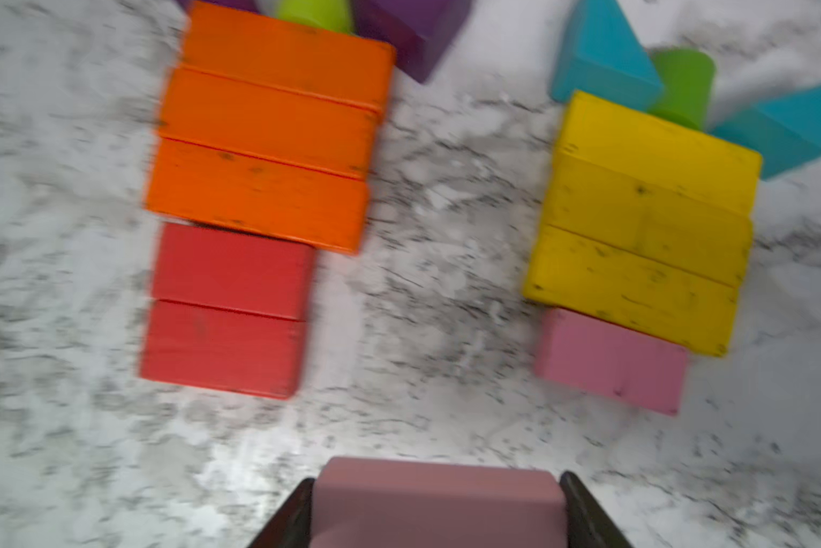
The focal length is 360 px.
(1) Camera's view: is rightward or leftward the way to push the pink bar at x=437, y=542 so it ends up touching the green stub at x=683, y=67? Format: JSON
Solution: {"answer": "rightward"}
(2) For someone facing the lens head-on, which arm, right or left, could reach the green stub at x=683, y=67 without crossing their body? Format: JSON
Solution: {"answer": "left"}
(3) If the robot exchanged the positions of the end pink rectangular block at x=594, y=355 and the pink bar at x=437, y=542, would the end pink rectangular block at x=594, y=355 appear on the right or left of the pink bar at x=437, y=542? Format: JSON
Solution: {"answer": "left"}
(4) Which side of the photo, top or bottom, should a crop start from so that the end pink rectangular block at x=594, y=355 disappears before the pink bar at x=437, y=542? Format: JSON
Solution: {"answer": "top"}
(5) In a depth map where nearer surfaces are rendered brighter, which of the end pink rectangular block at x=594, y=355 or the pink bar at x=437, y=542 would appear darker? Format: JSON
Solution: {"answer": "the end pink rectangular block"}
(6) A scanner reads this picture one horizontal line at a time, beginning with the top line. Which of the end pink rectangular block at x=594, y=355 or the green stub at x=683, y=67 does it reach first? Format: JSON
Solution: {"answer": "the green stub"}
